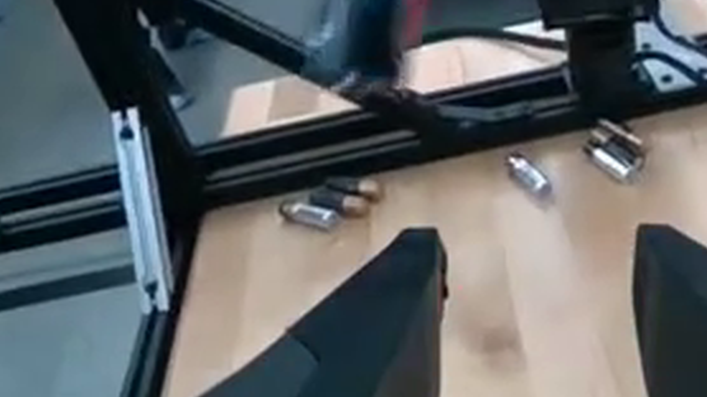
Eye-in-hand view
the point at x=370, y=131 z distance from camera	717 millimeters
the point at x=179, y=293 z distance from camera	644 millimeters
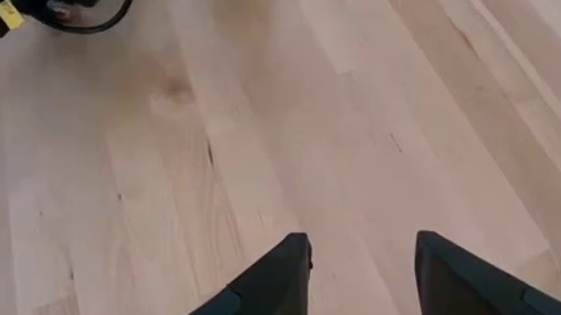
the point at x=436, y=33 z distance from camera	450 millimeters
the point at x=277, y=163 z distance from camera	397 millimeters
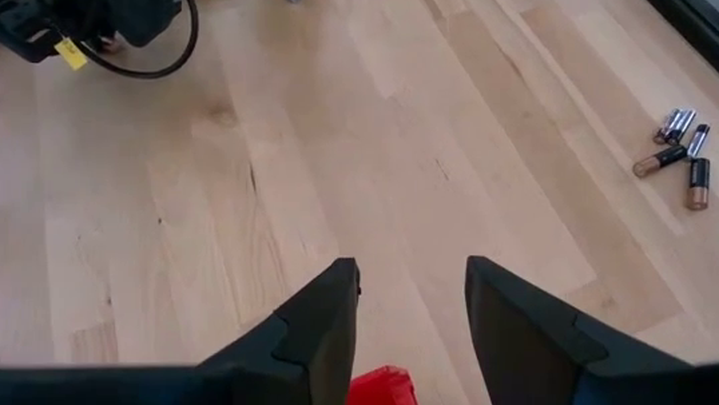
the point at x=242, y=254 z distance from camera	371 millimeters
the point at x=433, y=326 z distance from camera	337 millimeters
